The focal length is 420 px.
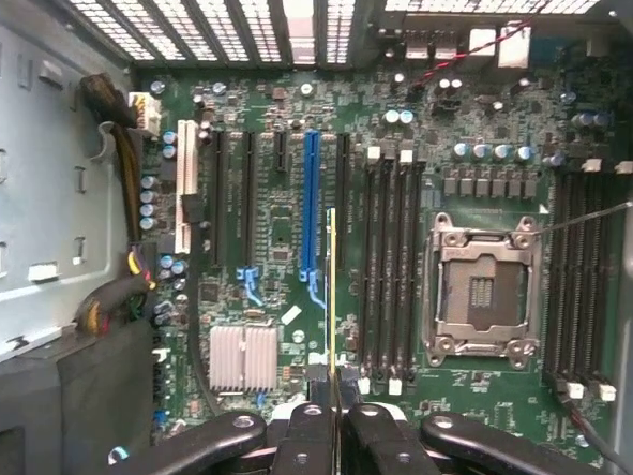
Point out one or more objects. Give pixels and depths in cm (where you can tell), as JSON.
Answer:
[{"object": "ram", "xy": [331, 306]}, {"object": "empty processor socket", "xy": [480, 294], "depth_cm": 28.1}]

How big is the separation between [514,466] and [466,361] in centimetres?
21.3

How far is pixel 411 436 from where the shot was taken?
0.095 meters

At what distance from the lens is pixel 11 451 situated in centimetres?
15.9

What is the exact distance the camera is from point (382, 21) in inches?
9.86

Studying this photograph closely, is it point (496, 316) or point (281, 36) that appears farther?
point (496, 316)

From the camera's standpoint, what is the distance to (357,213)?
281 mm

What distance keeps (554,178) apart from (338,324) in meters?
0.172

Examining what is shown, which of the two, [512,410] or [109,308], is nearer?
[109,308]

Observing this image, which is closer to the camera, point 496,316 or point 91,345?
point 91,345

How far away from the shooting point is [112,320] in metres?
0.227

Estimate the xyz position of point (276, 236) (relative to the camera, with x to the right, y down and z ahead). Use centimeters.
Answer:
(-2.7, -0.1, 28.4)

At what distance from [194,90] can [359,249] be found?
6.02 inches

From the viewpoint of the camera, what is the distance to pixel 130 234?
11.04 inches

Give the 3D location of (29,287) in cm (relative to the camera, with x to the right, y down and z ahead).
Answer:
(-13.0, 2.3, 18.7)

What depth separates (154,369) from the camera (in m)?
0.281

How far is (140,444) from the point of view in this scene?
0.812ft

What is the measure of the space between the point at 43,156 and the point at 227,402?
0.191m
